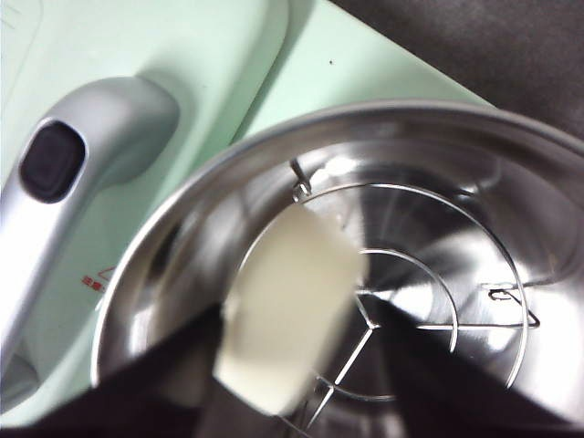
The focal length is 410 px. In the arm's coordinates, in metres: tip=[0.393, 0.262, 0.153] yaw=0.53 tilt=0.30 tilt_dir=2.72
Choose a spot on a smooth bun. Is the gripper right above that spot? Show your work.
Smooth bun: pixel (287, 311)
Going straight down, the gripper lands at: (302, 316)
Offset right in the picture: about -0.003 m
Offset up in the picture: about 0.005 m
Picture right, in the arm's axes = (cos(yaw), sin(yaw)) = (cos(0.53), sin(0.53)) = (0.863, 0.506)
Picture up, in the arm's axes = (-sin(yaw), cos(yaw)) = (-0.506, 0.863)
Move = offset right * picture right + offset up * picture up = -0.003 * (0.863, 0.506) + 0.005 * (-0.506, 0.863) = (-0.005, 0.003) m
New position = tip + move = (0.393, 0.262) + (-0.005, 0.003) = (0.388, 0.265) m
Distance to move = sqrt((-0.005)^2 + 0.003^2) = 0.006 m
Lined up (within 0.02 m)? 0.006 < 0.02, so yes
